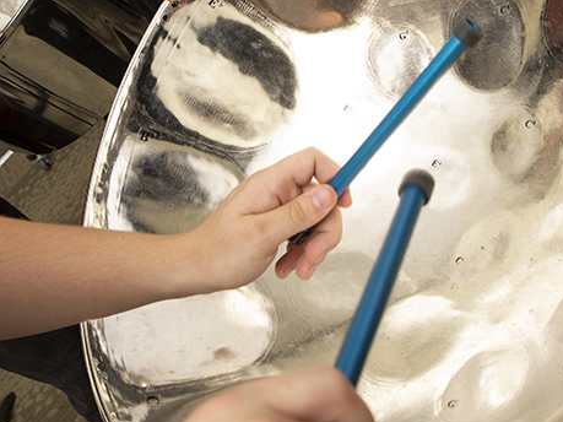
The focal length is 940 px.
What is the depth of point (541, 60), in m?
0.670
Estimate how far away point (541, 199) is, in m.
0.634
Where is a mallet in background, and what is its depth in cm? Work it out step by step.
Pixel: (402, 107)
Endpoints: (292, 242), (474, 23)
Apparent size = sqrt((474 - 292)**2 + (242 - 23)**2) = 285 px
Physical size ~ 17.0 cm
Depth = focal length * physical size / apparent size = 940 * 17.0 / 285 = 56.1 cm
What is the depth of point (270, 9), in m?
0.756
